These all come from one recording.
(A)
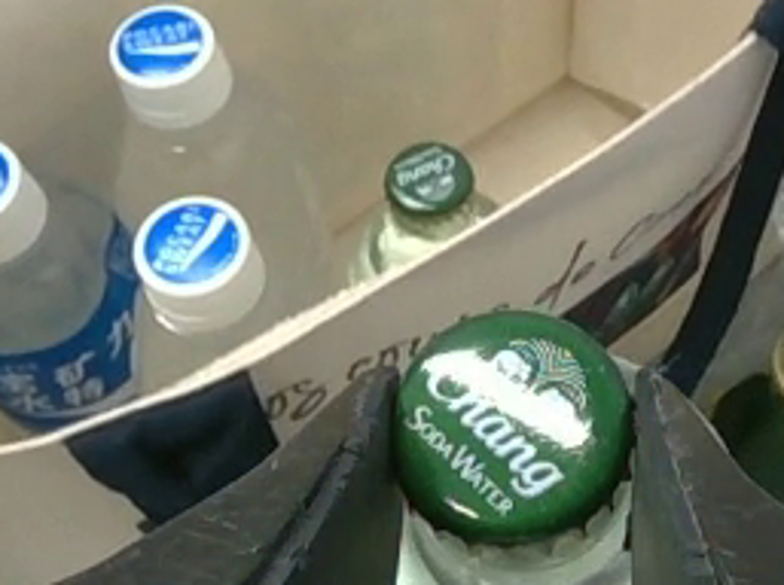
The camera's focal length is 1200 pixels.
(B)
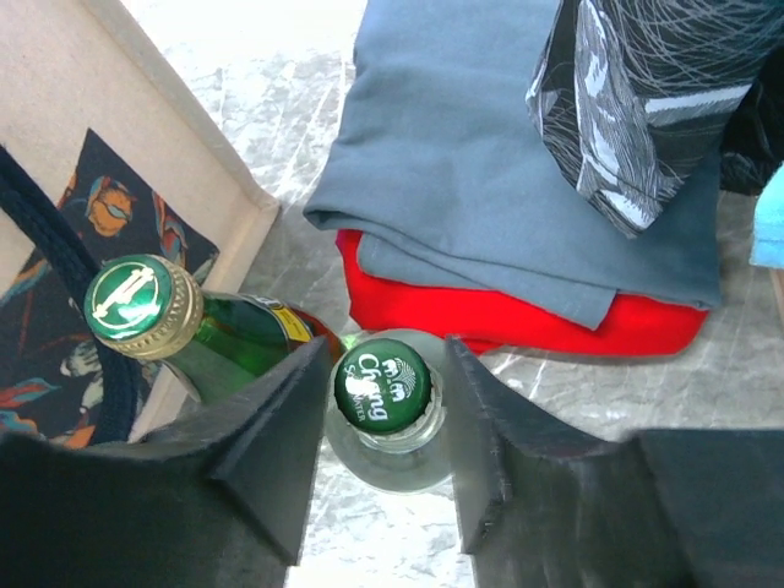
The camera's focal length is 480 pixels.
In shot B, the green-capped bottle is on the left.
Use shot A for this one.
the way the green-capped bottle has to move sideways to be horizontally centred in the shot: left.
